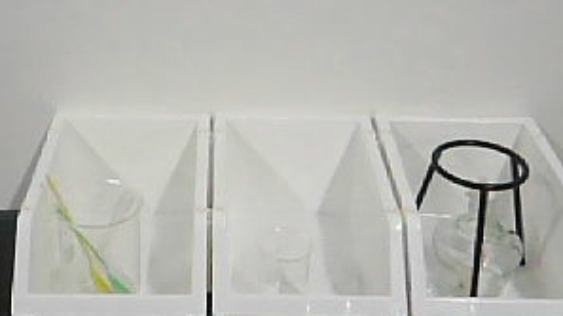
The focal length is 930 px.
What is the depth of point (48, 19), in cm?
88.2
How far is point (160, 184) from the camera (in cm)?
94.0
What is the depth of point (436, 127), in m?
0.91
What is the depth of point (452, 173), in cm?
92.1
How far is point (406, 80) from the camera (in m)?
0.90
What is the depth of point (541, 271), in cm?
85.8
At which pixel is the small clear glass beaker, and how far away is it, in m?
(281, 262), 0.867 m
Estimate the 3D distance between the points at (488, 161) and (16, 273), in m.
0.47
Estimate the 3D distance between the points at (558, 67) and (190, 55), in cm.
35.7
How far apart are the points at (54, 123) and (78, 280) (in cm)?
16.1
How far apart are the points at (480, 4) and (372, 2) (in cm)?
10.0
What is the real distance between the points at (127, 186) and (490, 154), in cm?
36.0
